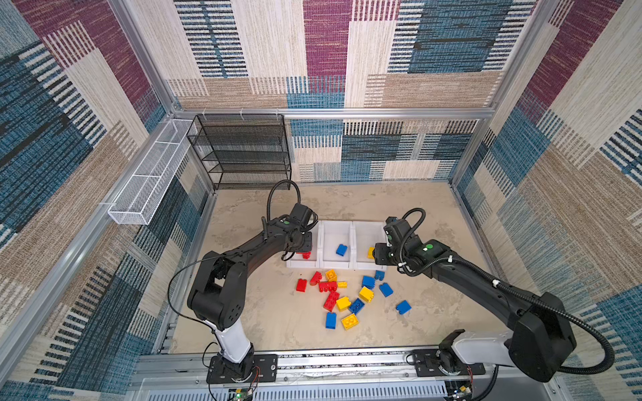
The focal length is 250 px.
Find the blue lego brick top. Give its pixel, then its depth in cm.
(379, 275), 90.7 cm
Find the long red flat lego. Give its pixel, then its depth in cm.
(332, 285), 88.0 cm
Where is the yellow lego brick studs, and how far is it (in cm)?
(331, 276), 89.4 cm
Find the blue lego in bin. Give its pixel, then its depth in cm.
(341, 249), 99.7 cm
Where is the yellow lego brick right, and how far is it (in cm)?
(365, 293), 86.6 cm
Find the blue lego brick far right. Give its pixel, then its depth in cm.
(403, 307), 85.4 cm
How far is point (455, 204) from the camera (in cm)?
114.4
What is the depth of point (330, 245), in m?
1.008
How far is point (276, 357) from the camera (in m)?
0.765
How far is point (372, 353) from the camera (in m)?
0.786
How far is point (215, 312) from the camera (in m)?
0.466
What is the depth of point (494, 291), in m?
0.471
